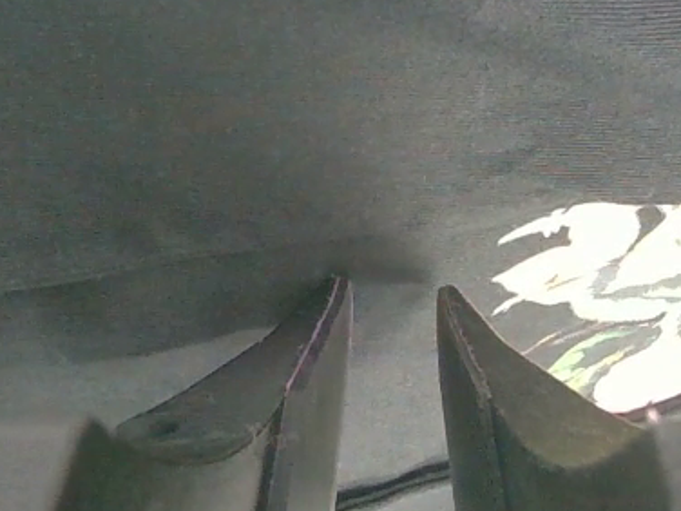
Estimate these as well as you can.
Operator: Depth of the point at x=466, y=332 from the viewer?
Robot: Somewhere near 0.111 meters.
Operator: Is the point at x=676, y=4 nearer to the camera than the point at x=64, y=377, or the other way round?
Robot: The point at x=676, y=4, I think.
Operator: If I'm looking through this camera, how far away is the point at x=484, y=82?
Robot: It's 0.123 meters away.
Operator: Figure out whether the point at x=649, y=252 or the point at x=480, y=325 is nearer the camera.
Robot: The point at x=480, y=325 is the nearer one.
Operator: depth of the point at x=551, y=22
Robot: 0.118 meters, roughly.
